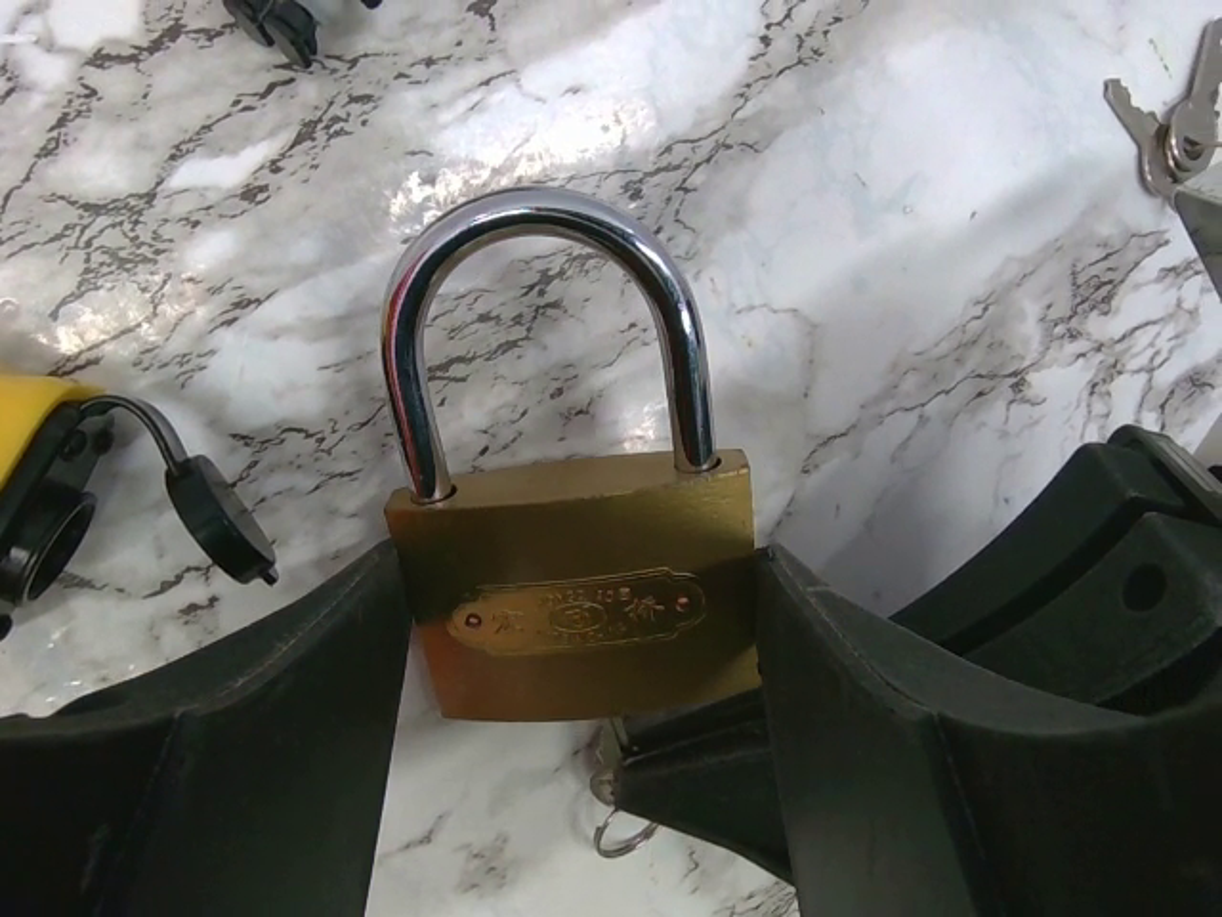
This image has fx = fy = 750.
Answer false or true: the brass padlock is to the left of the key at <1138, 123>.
true
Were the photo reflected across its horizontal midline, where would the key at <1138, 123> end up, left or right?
right
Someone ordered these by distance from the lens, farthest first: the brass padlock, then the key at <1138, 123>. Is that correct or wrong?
wrong
